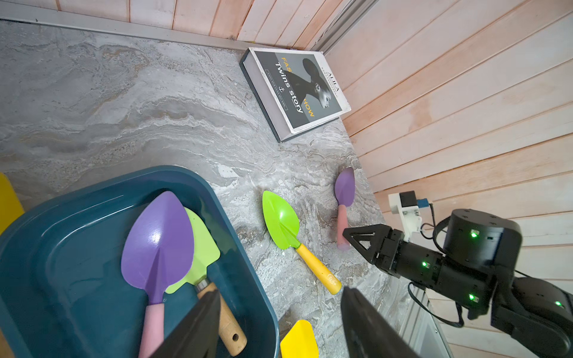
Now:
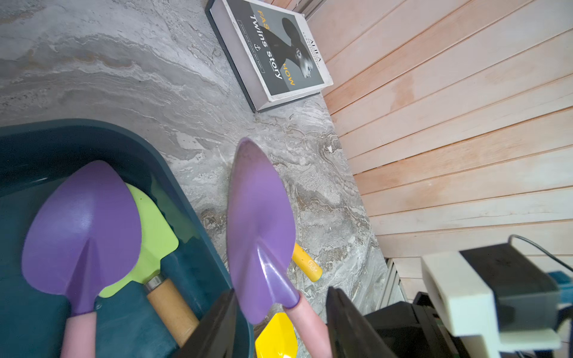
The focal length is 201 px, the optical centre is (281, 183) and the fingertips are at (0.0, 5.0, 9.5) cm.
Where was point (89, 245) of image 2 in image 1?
[159, 253]
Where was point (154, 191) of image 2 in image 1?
[203, 213]
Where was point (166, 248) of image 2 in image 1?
[210, 257]
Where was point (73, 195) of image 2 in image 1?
[151, 217]
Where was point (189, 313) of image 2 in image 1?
[228, 311]
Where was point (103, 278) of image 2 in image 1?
[168, 278]
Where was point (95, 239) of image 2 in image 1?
[163, 248]
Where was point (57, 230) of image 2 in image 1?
[141, 241]
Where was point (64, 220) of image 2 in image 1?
[145, 235]
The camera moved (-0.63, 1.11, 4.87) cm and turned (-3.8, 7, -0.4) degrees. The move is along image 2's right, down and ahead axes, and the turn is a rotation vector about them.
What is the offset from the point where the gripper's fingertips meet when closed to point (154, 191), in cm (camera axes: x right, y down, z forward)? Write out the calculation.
In image 1: (203, 213)
Lens distortion: small
Corrected for the turn = (203, 213) rotated by (3.8, -7, 0.4) degrees = (174, 200)
Disparity in x = 174 - 154 = 20 px
Pixels from centre = 174 - 281 = -107 px
Depth = (focal length × move right - pixels from centre × move ahead) / disparity = (201 × (-0.63) - (-107) × 4.87) / 20 = (-126.63 - (-521.09)) / 20 = 394.46 / 20 = 19.7 cm
Right of the camera = (x - centre x) × depth / focal length = (154 - 281) × 19.7 / 201 = -12.4 cm
Down from the camera = (y - centre y) × depth / focal length = (191 - 183) × 19.7 / 201 = 0.8 cm
Offset = (right, down, depth) - fingertips = (-12.4, 0.8, 19.7) - (0.0, 5.0, 9.5) = (-12.4, -4.2, 10.2) cm
Would the fingertips close on that exact spot? no
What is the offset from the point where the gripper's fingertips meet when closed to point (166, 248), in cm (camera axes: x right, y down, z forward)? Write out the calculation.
In image 1: (210, 257)
Lens distortion: small, but non-square pixels can throw off triangulation
Estimated depth ≈ 20.4 cm
Right of the camera ≈ -11.7 cm
Down from the camera ≈ 6.2 cm
Offset = (right, down, depth) - fingertips = (-11.7, 6.2, 20.4) - (0.0, 5.0, 9.5) = (-11.7, 1.2, 10.9) cm
Would the fingertips close on that exact spot? no
